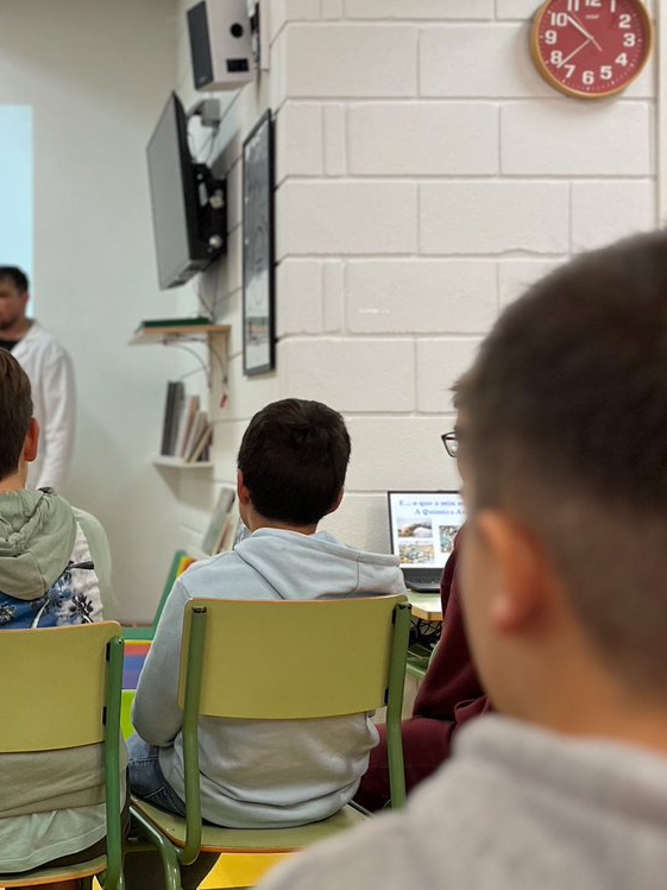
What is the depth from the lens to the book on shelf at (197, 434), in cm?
441.8
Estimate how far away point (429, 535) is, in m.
3.164
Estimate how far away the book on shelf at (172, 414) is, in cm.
507.0
